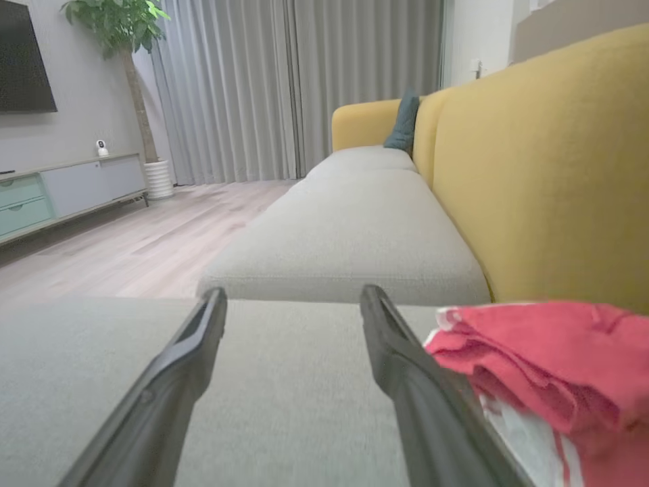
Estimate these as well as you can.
How far back from the lens is the plant at (115, 21)? Measure in metres. Round it. 2.8 m
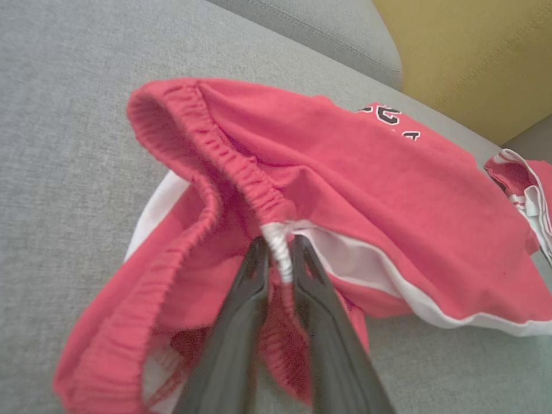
How far back from the lens is the elastic waistband at (280, 252)? Measure in metres. Round it. 0.1 m
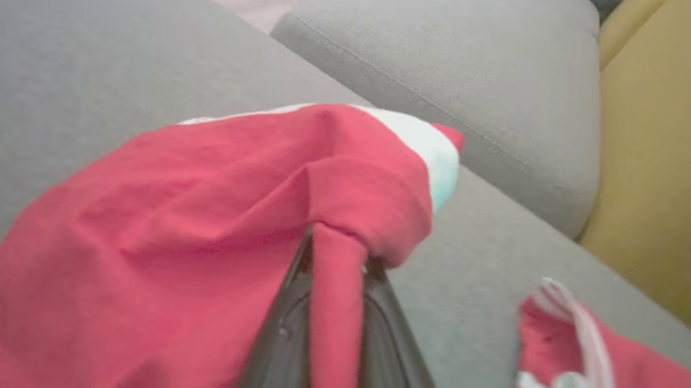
How far back from the lens is the spot at (200, 26)? Measure in metres. Round it. 0.3 m
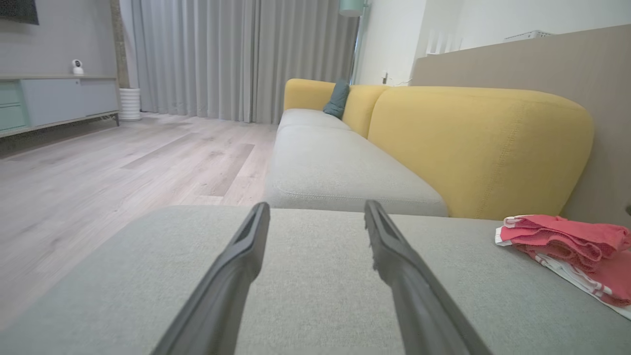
How far back from the lens is the teal pillow at (338, 98)? Measure in metres. Round it. 2.4 m
